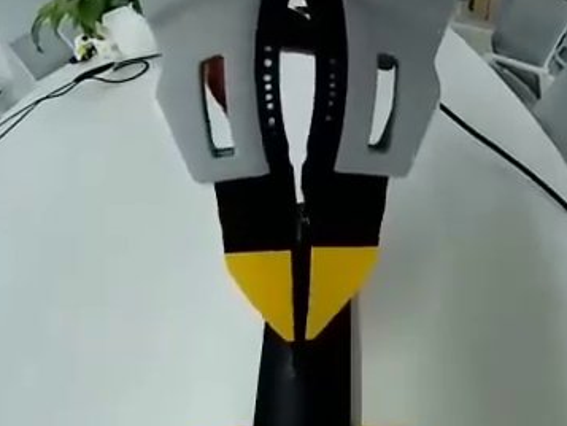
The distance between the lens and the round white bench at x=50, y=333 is seven inches.
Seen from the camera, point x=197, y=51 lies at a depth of four inches.
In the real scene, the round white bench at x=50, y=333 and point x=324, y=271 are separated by seven inches, point to point.
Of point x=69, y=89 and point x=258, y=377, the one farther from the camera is point x=69, y=89.
